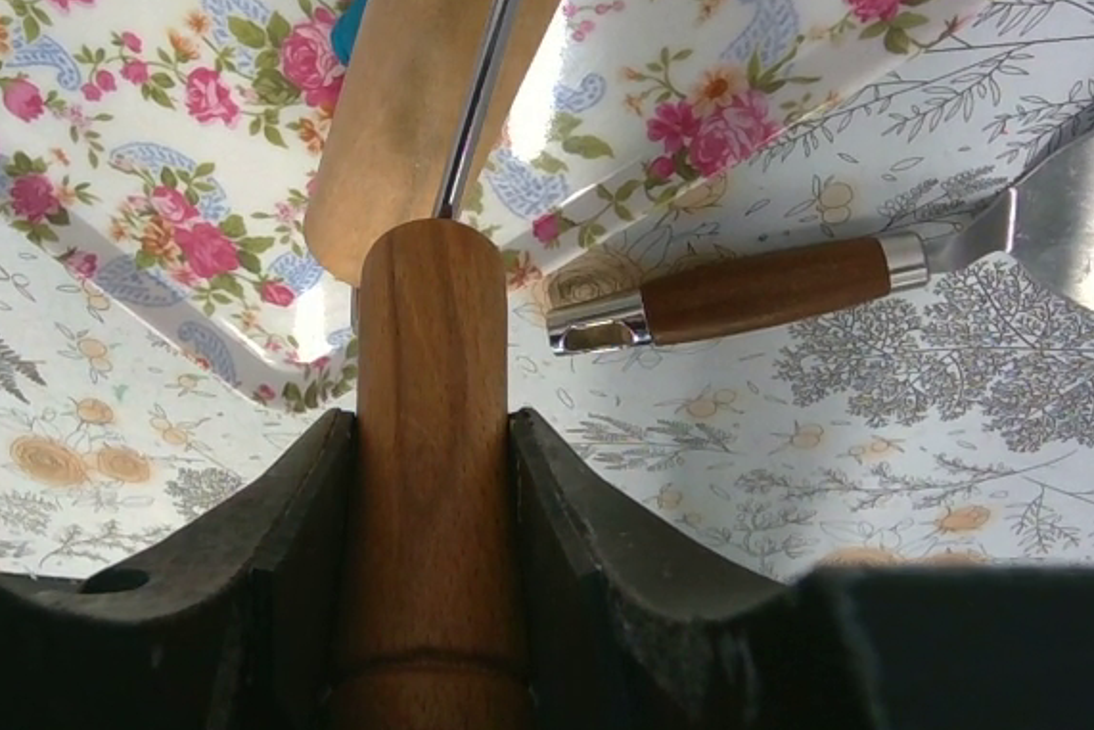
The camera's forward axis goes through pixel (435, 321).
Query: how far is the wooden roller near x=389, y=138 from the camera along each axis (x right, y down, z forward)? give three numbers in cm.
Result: (-1.0, -4.2, 18.8)
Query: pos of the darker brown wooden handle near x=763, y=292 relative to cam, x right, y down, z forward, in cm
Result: (10.9, -1.0, 27.4)
